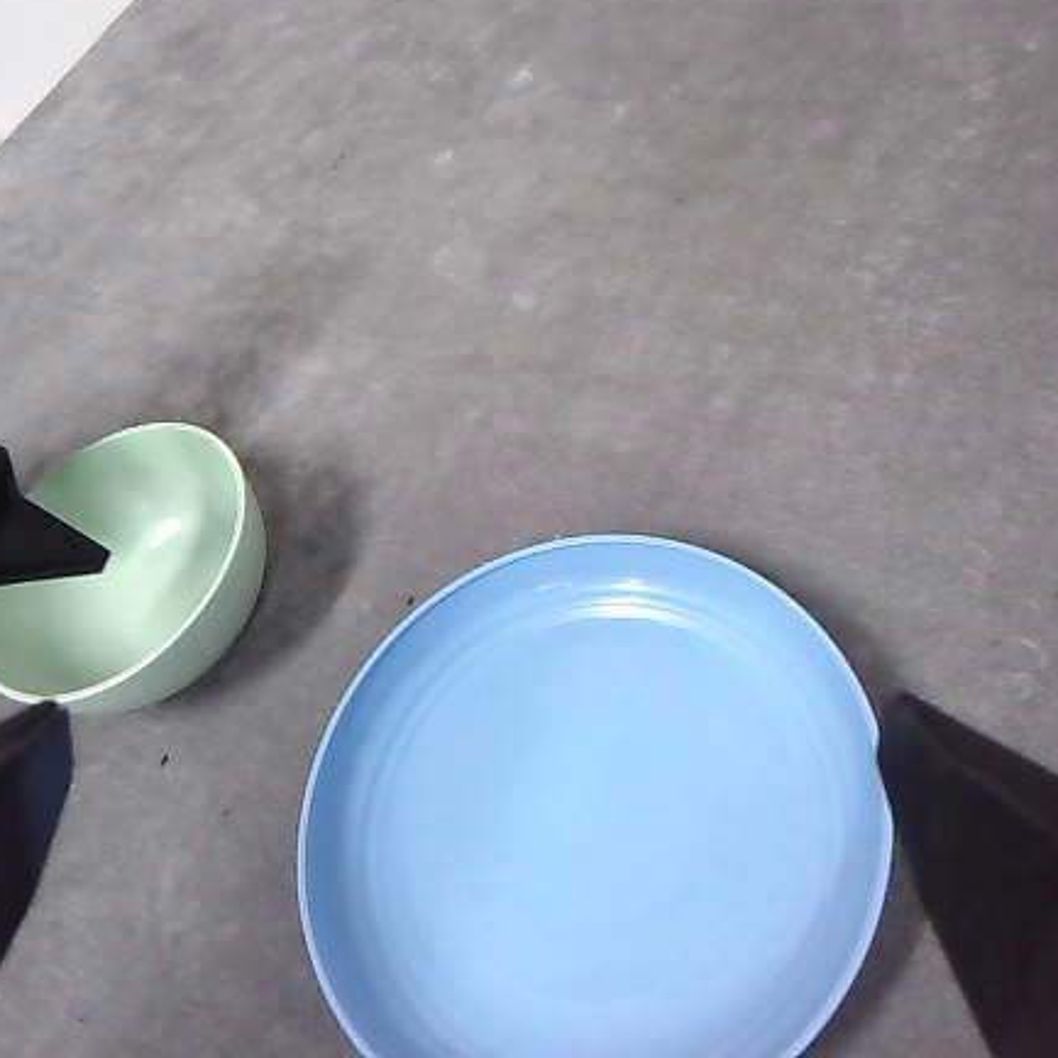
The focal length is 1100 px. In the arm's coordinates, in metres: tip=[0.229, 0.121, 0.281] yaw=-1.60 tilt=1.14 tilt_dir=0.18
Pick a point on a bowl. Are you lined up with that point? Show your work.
Bowl: at (135, 560)
Where the gripper would land, going straight down: below the image
Error right in the image ≈ -0.275 m
Error up in the image ≈ 0.258 m
Image right, in the arm's axes = (cos(yaw), sin(yaw)) = (cos(-1.60), sin(-1.60)) = (-0.029, -1.000)
Image up, in the arm's axes = (-sin(yaw), cos(yaw)) = (1.000, -0.029)
Move = error right × image right + error up × image up = -0.275 × (-0.029, -1.000) + 0.258 × (1.000, -0.029) = (0.266, 0.268) m
New position = tip + move = (0.229, 0.121) + (0.266, 0.268) = (0.495, 0.389) m
Length of the move = √(0.266² + 0.268²) = 0.378 m
Lined up (within 0.02 m)? 0.378 ≥ 0.02, so no
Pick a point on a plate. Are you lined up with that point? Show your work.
Plate: at (599, 795)
Where the gripper would land, going straight down: below the image
Error right in the image ≈ -0.058 m
Error up in the image ≈ 0.108 m
Image right, in the arm's axes = (cos(yaw), sin(yaw)) = (cos(-1.60), sin(-1.60)) = (-0.029, -1.000)
Image up, in the arm's axes = (-sin(yaw), cos(yaw)) = (1.000, -0.029)
Move = error right × image right + error up × image up = -0.058 × (-0.029, -1.000) + 0.108 × (1.000, -0.029) = (0.110, 0.055) m
New position = tip + move = (0.229, 0.121) + (0.110, 0.055) = (0.339, 0.176) m
Length of the move = √(0.110² + 0.055²) = 0.123 m
Lined up (within 0.02 m)? 0.123 ≥ 0.02, so no
